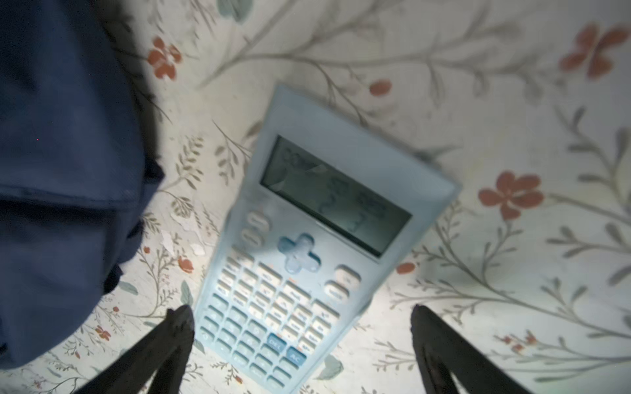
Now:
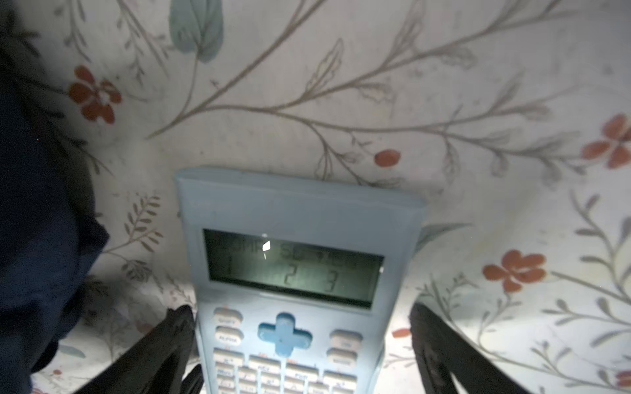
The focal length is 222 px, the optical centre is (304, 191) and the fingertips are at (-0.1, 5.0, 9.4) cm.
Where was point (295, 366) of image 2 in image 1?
[293, 285]
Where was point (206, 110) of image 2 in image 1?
[240, 61]
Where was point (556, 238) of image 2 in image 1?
[549, 156]
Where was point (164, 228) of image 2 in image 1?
[204, 166]
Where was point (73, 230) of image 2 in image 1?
[141, 159]
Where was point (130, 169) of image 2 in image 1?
[184, 116]
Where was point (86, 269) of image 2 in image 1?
[145, 200]
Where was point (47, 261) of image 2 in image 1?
[122, 176]
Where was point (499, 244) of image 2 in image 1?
[491, 166]
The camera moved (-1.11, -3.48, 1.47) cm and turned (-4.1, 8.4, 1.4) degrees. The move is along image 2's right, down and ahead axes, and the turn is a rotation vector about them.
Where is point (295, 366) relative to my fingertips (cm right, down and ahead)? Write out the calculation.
In image 1: (293, 285)
Lens distortion: small
Corrected for the turn = (293, 285) rotated by (4.1, -8.4, -1.4) degrees = (263, 269)
Parallax in y = 269 − 366 = -97 px
Pixels from centre = 269 − 191 = 78 px
Depth = (focal length × move down − pixels from centre × move ahead) / parallax = (222 × (-3.48) − 78 × 1.47) / (-97) = (-772.56 − 114.66) / (-97) = -887.22 / (-97) = 9.1 cm
Right of the camera ≈ -0.4 cm
Down from the camera ≈ 6.8 cm
Offset = (right, down, depth) − fingertips = (-0.4, 6.8, 9.1) − (-0.1, 5.0, 9.4) = (-0.3, 1.8, -0.3) cm
Between the fingers? maybe
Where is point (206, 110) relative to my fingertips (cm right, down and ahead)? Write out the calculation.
In image 1: (240, 61)
Lens distortion: small
Corrected for the turn = (240, 61) rotated by (4.1, -8.4, -1.4) degrees = (195, 32)
Parallax in y = 32 − 110 = -78 px
Pixels from centre = 32 − 191 = -159 px
Depth = (focal length × move down − pixels from centre × move ahead) / parallax = (222 × (-3.48) − (-159) × 1.47) / (-78) = (-772.56 − (-233.73)) / (-78) = -538.83 / (-78) = 6.9 cm
Right of the camera = (x − centre x) × depth / focal length = (206 − 304) × 6.9 / 222 = -3.0 cm
Down from the camera = (y − centre y) × depth / focal length = (110 − 191) × 6.9 / 222 = -2.5 cm
Offset = (right, down, depth) − fingertips = (-3.0, -2.5, 6.9) − (-0.1, 5.0, 9.4) = (-2.9, -7.5, -2.5) cm
Between the fingers? no
